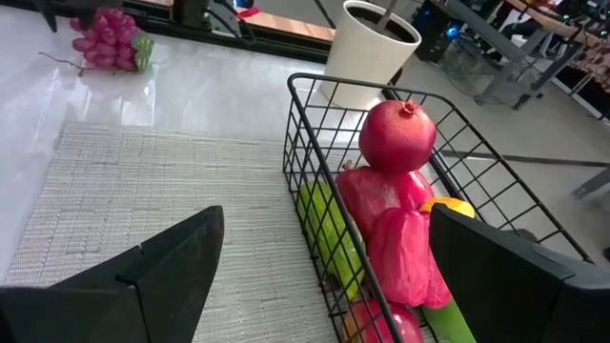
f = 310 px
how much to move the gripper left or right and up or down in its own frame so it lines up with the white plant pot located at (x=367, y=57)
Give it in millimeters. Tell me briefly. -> Move 79 mm to the right and 51 mm up.
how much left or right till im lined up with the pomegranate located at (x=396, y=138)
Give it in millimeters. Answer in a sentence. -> To line the gripper up with the pomegranate located at (x=396, y=138), it needs to move 80 mm to the right.
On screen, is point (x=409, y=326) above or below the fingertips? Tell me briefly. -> In the photo, point (x=409, y=326) is below the fingertips.
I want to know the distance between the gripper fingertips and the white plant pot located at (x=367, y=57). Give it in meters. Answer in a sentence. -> Distance from the claw tips to the white plant pot located at (x=367, y=57) is estimated at 0.387 m.
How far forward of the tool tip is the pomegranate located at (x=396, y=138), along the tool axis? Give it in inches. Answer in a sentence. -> In the gripper's forward direction, the gap from the tips to the pomegranate located at (x=396, y=138) measures 7.9 in.
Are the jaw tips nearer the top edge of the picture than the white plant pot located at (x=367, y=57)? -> No.
